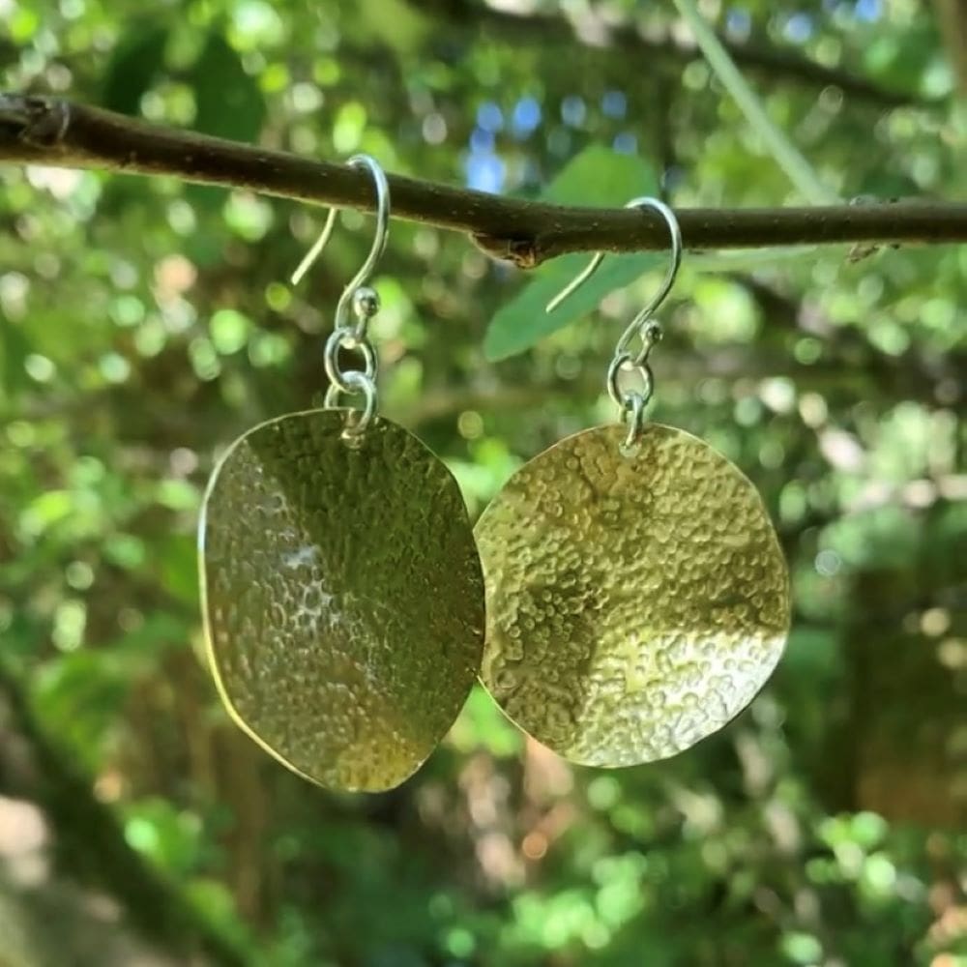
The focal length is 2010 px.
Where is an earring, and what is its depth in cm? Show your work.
Pixel: (339, 575)
Opposite edges: (344, 788), (354, 160)
Apparent size = √((354 - 344)² + (788 - 160)²) = 628 px
Real size ≈ 6.5 cm
Depth = focal length × real size / apparent size = 2010 × 6.5 / 628 = 20.8 cm
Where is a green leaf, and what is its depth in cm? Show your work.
Pixel: (615, 271)
Opposite edges: (505, 358), (630, 155)
Apparent size = √((630 - 505)² + (358 - 155)²) = 238 px
Real size ≈ 3.1 cm
Depth = focal length × real size / apparent size = 2010 × 3.1 / 238 = 26.2 cm
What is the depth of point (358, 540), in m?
0.207
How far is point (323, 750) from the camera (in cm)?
20.4
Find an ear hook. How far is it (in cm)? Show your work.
Pixel: (375, 244)
Opposite edges: (336, 325), (379, 166)
Apparent size = √((379 - 336)² + (325 - 166)²) = 165 px
Real size ≈ 1.6 cm
Depth = focal length × real size / apparent size = 2010 × 1.6 / 165 = 19.5 cm
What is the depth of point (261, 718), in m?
0.199
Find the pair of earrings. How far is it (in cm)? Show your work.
Pixel: (499, 600)
Opposite edges: (204, 571), (784, 585)
Apparent size = √((784 - 204)² + (585 - 571)²) = 580 px
Real size ≈ 6.2 cm
Depth = focal length × real size / apparent size = 2010 × 6.2 / 580 = 21.5 cm
